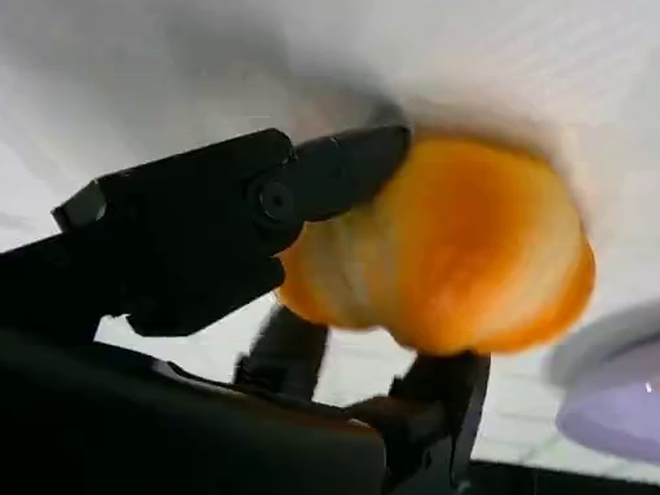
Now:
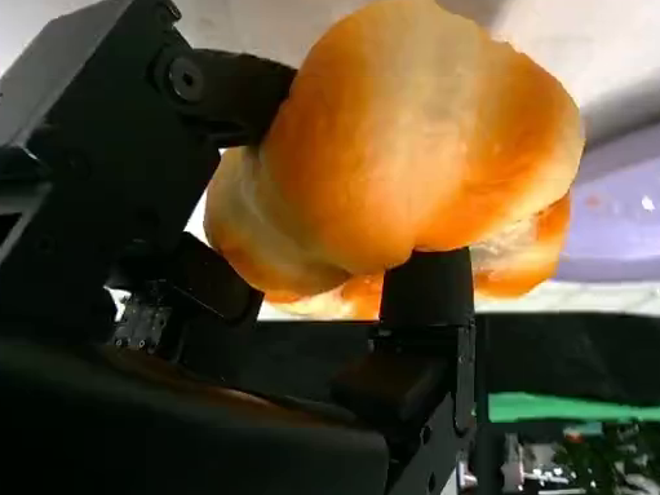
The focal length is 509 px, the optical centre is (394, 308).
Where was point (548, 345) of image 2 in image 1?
out of view
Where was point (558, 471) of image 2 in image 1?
out of view
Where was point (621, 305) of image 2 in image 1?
out of view
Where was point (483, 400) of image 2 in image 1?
out of view
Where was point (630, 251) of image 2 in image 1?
out of view
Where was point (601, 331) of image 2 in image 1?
out of view
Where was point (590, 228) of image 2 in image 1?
[659, 408]
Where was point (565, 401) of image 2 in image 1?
out of view
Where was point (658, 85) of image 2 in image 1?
out of view
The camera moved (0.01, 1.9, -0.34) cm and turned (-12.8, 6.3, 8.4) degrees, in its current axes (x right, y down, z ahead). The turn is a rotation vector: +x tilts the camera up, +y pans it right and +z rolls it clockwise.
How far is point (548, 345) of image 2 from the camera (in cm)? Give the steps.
Same point in image 1: out of view, so can't triangulate
Estimated depth ~ 92.5 cm
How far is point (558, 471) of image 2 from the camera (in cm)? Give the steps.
Same point in image 1: out of view, so can't triangulate
Estimated depth ~ 419.8 cm
